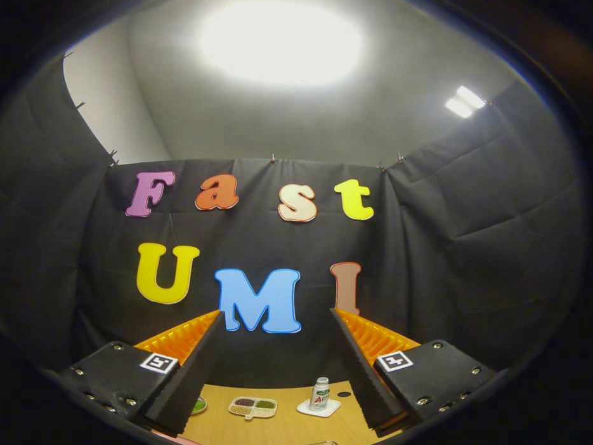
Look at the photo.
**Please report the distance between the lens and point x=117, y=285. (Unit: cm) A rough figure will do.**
55 centimeters, roughly.

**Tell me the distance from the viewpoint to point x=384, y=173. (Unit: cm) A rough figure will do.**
Roughly 97 centimeters.

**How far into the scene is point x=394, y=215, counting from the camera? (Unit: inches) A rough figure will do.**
It's roughly 33 inches from the lens.

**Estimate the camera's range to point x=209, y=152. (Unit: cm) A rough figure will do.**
168 centimeters.

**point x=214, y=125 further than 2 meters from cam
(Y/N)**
N

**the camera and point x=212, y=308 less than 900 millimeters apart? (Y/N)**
Y

